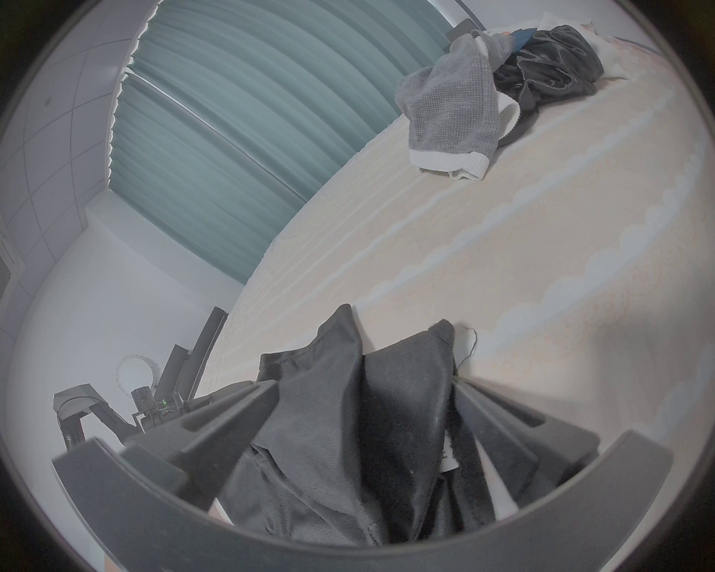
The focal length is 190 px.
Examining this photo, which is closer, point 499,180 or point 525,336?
point 525,336

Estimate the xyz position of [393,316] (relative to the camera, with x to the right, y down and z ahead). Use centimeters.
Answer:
(2.8, 2.3, 14.9)

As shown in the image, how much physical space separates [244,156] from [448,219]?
1751mm

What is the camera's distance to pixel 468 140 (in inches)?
5.96

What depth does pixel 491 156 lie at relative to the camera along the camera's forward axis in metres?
0.14

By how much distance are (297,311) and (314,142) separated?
1.43 metres

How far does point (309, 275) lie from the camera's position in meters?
0.34

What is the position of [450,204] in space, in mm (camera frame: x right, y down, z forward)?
(90, -80, 167)

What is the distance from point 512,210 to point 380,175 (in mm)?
315

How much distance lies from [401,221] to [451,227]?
7.5 cm

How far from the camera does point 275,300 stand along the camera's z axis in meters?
0.42

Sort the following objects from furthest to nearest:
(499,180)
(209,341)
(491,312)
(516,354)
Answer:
(209,341) → (499,180) → (491,312) → (516,354)

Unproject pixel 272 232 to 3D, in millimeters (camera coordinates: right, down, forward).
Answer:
(-847, -530, 1778)

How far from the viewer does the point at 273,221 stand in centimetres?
168.5

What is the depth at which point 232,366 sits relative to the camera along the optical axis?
0.44 metres

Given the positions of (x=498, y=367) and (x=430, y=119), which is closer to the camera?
(x=498, y=367)

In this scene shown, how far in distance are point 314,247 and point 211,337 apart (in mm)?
2260

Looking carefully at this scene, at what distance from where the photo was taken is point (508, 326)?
0.08m

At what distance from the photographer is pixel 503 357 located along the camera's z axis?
0.08 meters

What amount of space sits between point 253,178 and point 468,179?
1.75 m

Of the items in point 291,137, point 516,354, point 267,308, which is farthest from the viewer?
point 291,137

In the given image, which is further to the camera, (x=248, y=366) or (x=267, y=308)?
(x=267, y=308)

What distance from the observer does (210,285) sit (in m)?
2.04
